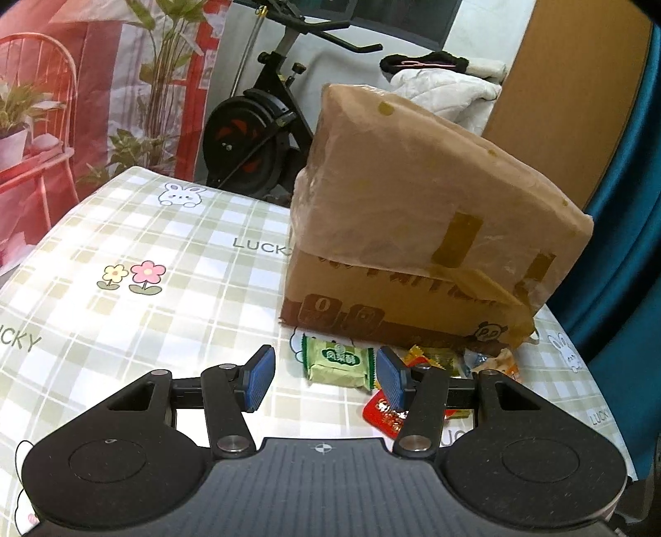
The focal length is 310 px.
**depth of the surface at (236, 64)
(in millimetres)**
Looks like 1241 millimetres.

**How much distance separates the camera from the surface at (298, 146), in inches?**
It's roughly 44.5 inches from the lens.

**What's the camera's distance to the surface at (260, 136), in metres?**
Somewhere near 1.131 metres.

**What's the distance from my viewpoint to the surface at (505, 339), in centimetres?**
33.1 centimetres, roughly.

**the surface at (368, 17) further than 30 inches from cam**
yep

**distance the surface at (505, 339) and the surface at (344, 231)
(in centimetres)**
Roughly 25.0 centimetres in a straight line.

